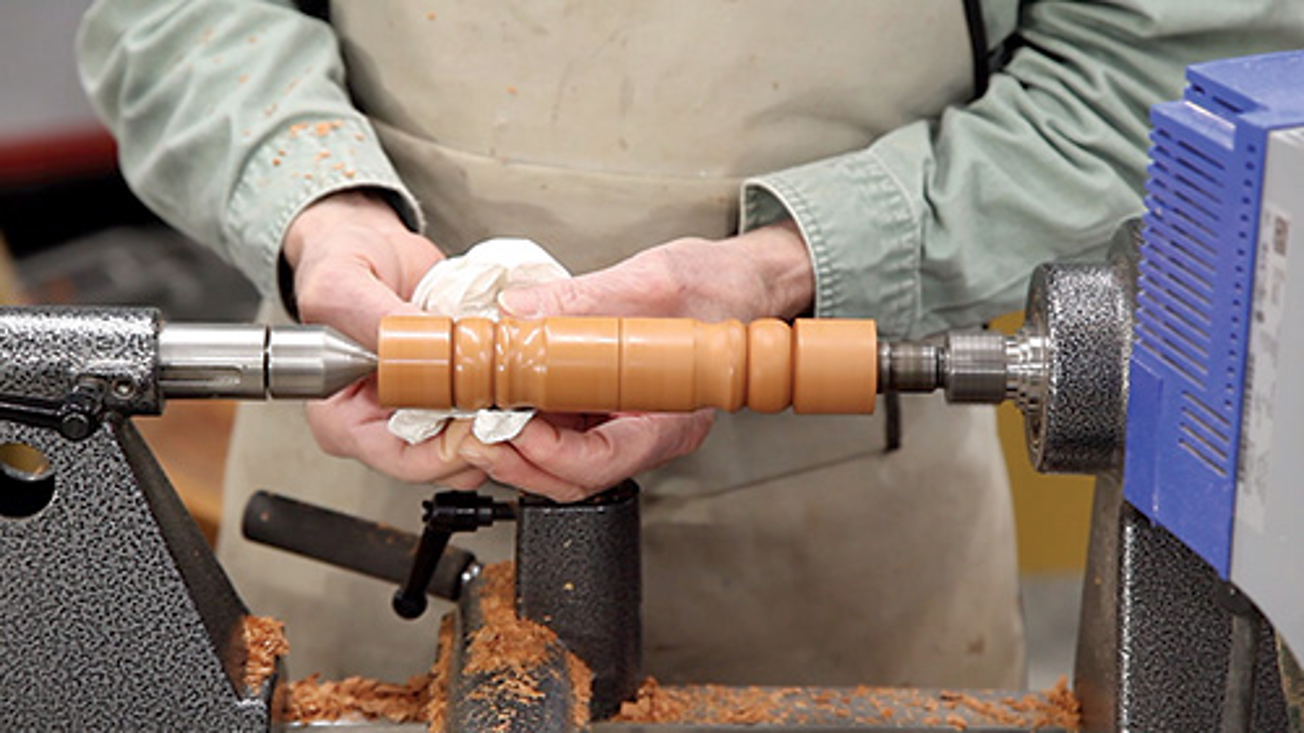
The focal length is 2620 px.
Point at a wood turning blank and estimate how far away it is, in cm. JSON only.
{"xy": [629, 363], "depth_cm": 118.7}
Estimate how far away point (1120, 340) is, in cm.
120.5
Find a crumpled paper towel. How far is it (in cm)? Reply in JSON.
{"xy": [478, 301], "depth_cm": 130.6}
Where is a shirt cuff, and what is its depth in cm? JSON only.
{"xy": [301, 186], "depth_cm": 145.9}
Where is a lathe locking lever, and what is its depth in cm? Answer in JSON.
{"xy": [439, 538], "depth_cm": 131.6}
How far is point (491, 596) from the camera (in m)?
1.322
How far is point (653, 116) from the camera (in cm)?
148.4
